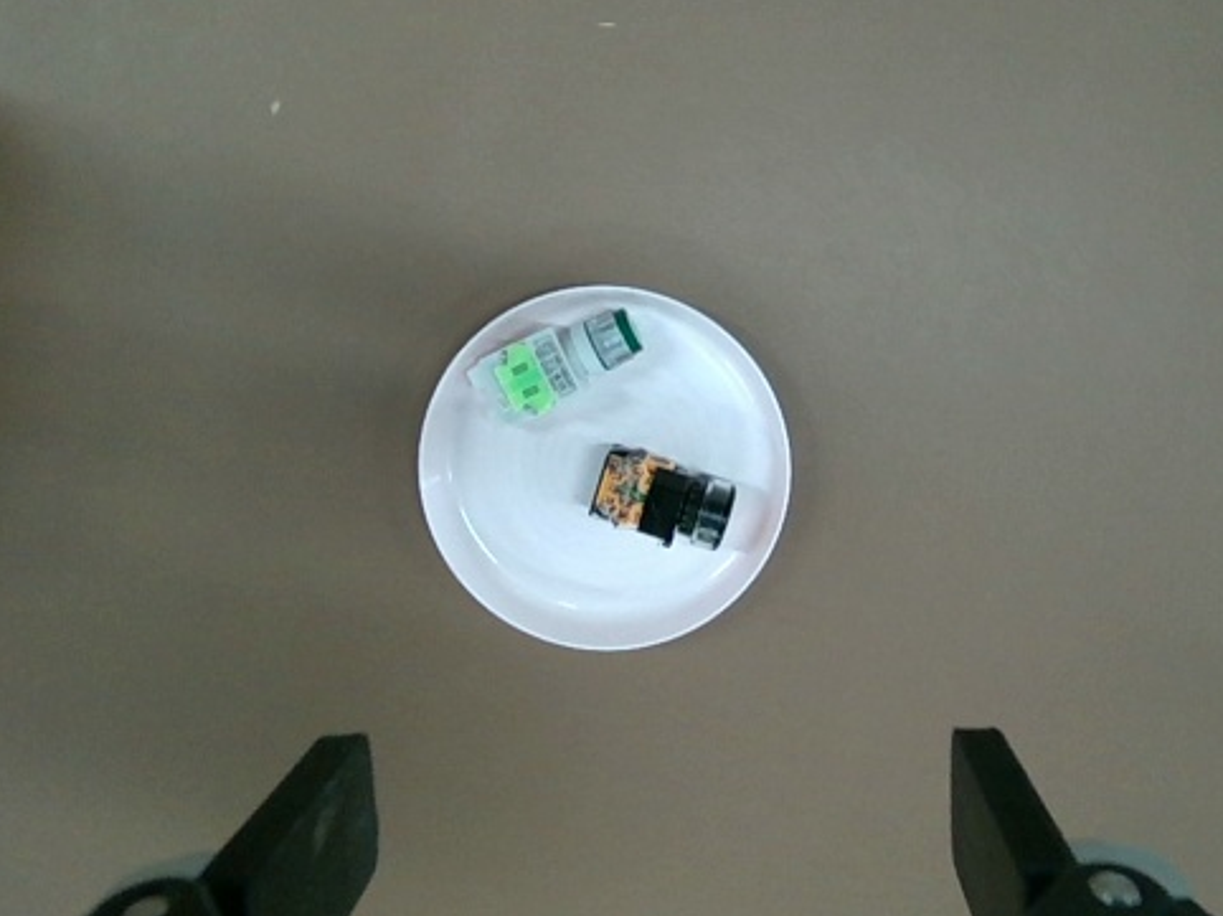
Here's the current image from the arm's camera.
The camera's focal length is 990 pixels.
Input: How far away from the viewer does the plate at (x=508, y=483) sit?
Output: 0.501 metres
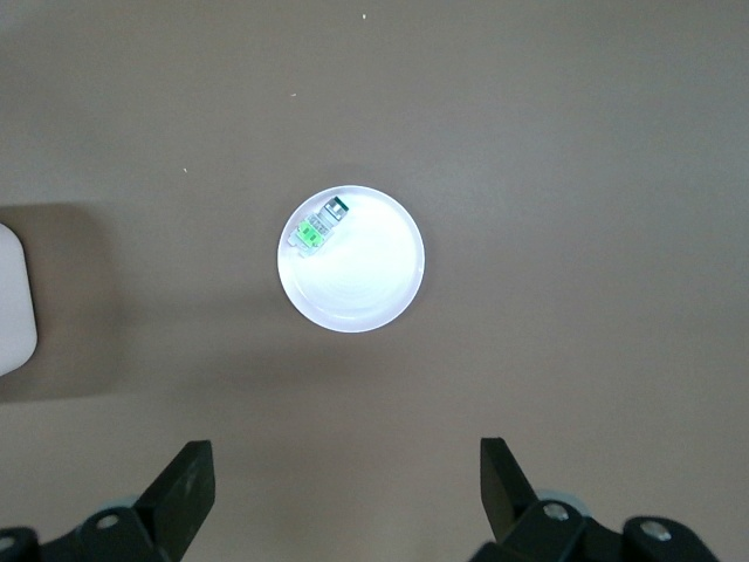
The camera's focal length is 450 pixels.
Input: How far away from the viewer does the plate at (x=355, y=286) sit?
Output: 0.586 metres
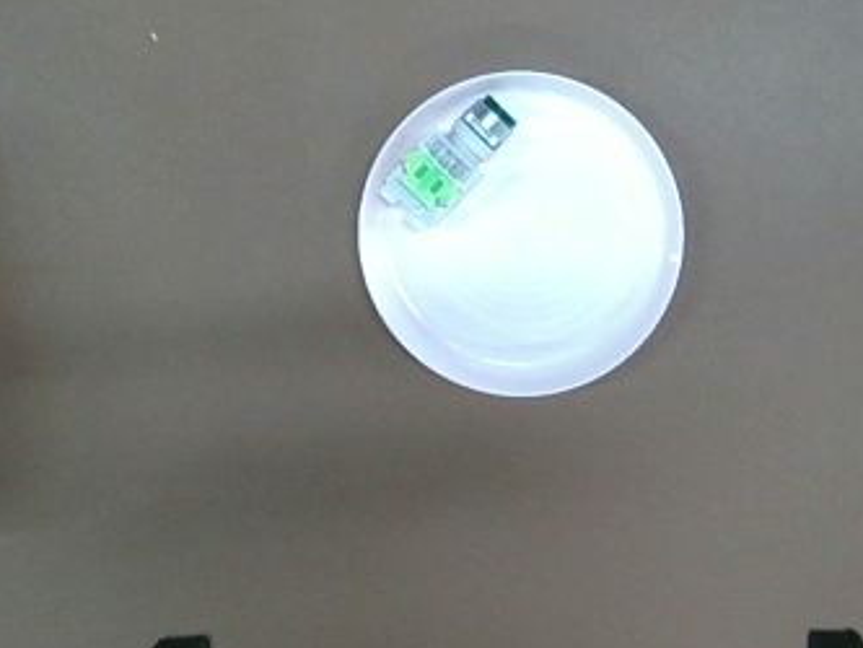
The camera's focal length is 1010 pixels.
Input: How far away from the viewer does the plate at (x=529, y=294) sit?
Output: 0.586 metres
